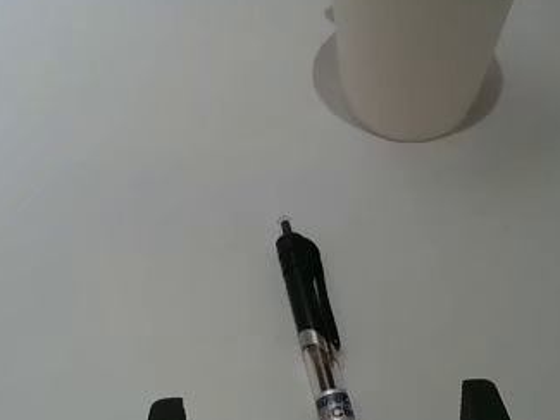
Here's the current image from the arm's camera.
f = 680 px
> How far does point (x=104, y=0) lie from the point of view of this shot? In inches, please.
15 inches
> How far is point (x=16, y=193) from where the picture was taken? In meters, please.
0.30 meters
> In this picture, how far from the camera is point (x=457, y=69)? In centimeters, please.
27 centimeters
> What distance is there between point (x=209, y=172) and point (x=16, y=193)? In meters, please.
0.08 meters
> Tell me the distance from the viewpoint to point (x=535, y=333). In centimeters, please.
25 centimeters
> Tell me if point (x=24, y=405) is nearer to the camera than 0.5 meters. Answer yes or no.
Yes
